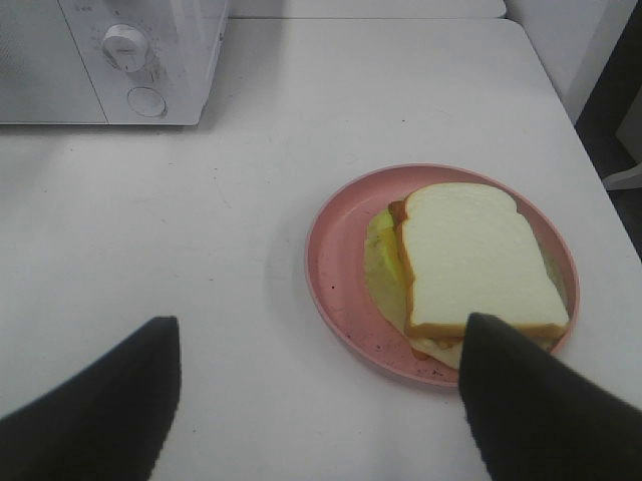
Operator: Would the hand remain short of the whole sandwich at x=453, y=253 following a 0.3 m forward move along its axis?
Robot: No
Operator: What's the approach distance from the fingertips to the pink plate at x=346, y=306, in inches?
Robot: The remaining forward travel before the fingers are even with the pink plate at x=346, y=306 is 9.5 in.
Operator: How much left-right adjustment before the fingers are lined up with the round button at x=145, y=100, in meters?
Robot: Taken left-right from the claw, the round button at x=145, y=100 is located 0.163 m left.
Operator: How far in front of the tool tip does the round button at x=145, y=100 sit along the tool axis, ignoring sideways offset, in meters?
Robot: The along-axis distance from the fingertips to the round button at x=145, y=100 works out to 0.406 m.
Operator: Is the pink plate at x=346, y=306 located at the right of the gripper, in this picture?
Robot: Yes
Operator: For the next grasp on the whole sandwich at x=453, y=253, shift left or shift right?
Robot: Measured against the claw, the whole sandwich at x=453, y=253 lies right.
